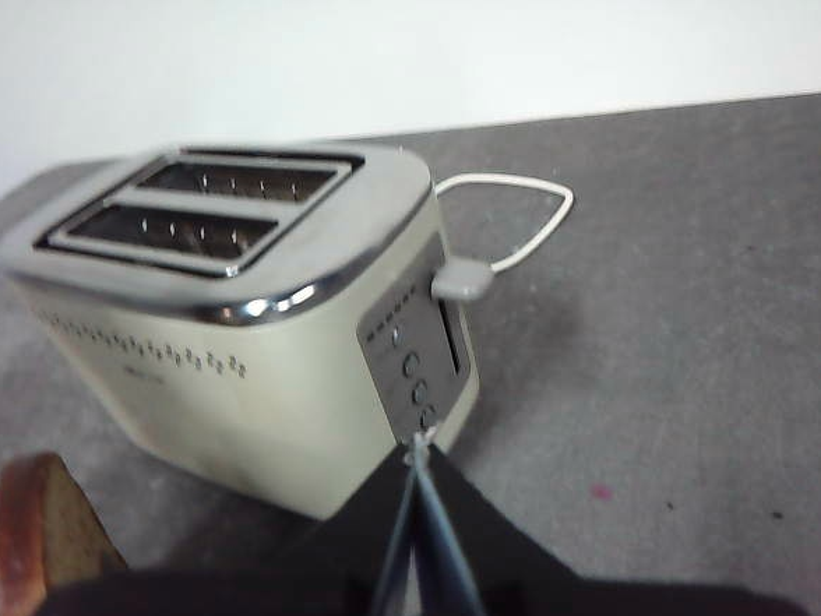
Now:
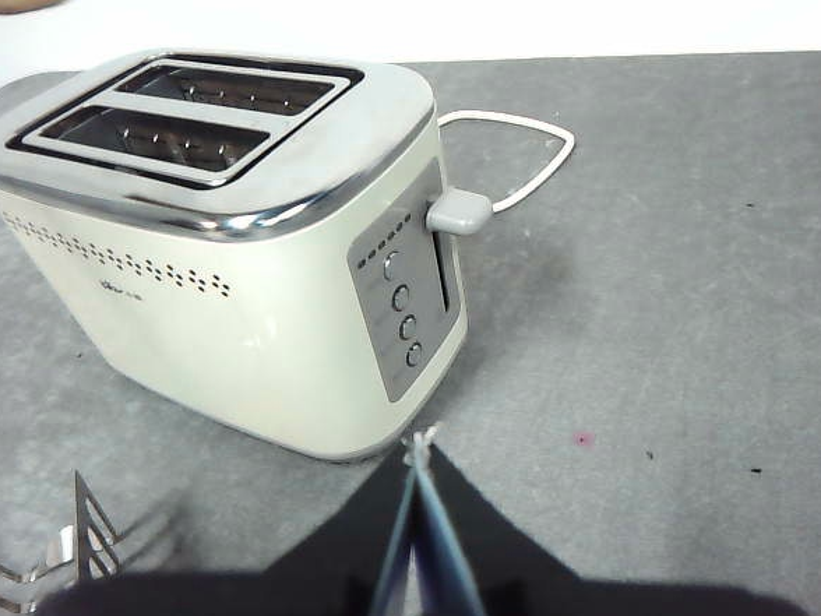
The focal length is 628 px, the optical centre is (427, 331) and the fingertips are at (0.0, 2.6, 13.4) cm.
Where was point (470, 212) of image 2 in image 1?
[473, 281]
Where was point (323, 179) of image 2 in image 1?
[330, 262]
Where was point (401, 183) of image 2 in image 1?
[404, 258]
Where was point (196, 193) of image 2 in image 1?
[211, 282]
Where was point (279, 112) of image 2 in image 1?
[288, 199]
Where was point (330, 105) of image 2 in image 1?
[333, 191]
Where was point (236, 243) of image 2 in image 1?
[250, 326]
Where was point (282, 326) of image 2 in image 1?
[296, 400]
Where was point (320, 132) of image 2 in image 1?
[325, 217]
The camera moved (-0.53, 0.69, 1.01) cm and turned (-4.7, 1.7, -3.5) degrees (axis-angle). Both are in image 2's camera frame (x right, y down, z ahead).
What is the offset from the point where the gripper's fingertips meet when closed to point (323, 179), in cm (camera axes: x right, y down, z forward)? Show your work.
Match in image 1: (330, 262)
Lens distortion: small
Corrected for the turn = (330, 262) rotated by (4.7, -1.7, 3.5) degrees = (316, 202)
Shift in y = 202 - 179 = 23 px
Pixels from centre = 202 - 331 = -129 px
Depth = (focal length * move down - pixels from centre * move ahead) / shift = (628 * 0.69 - (-129) * 1.01) / 23 = (433.32 - (-130.29)) / 23 = 563.61 / 23 = 24.5 cm
Right of the camera = (x - centre x) * depth / focal length = (323 - 427) * 24.5 / 628 = -4.1 cm
Down from the camera = (y - centre y) * depth / focal length = (179 - 331) * 24.5 / 628 = -5.9 cm
From the fingertips = (right, down, depth) - fingertips = (-4.1, -5.9, 24.5) - (0.0, 2.6, 13.4) = (-4.1, -8.5, 11.1) cm
Would closing now pinch that exact spot? no
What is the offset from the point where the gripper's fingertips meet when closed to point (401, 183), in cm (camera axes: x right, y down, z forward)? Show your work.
Match in image 1: (404, 258)
Lens distortion: small
Corrected for the turn = (404, 258) rotated by (4.7, -1.7, 3.5) degrees = (391, 203)
Shift in y = 203 - 183 = 20 px
Pixels from centre = 203 - 331 = -128 px
Depth = (focal length * move down - pixels from centre * move ahead) / shift = (628 * 0.69 - (-128) * 1.01) / 20 = (433.32 - (-129.28)) / 20 = 562.6 / 20 = 28.1 cm
Right of the camera = (x - centre x) * depth / focal length = (401 - 427) * 28.1 / 628 = -1.2 cm
Down from the camera = (y - centre y) * depth / focal length = (183 - 331) * 28.1 / 628 = -6.6 cm
From the fingertips = (right, down, depth) - fingertips = (-1.2, -6.6, 28.1) - (0.0, 2.6, 13.4) = (-1.2, -9.2, 14.7) cm
Would closing now pinch that exact spot? no
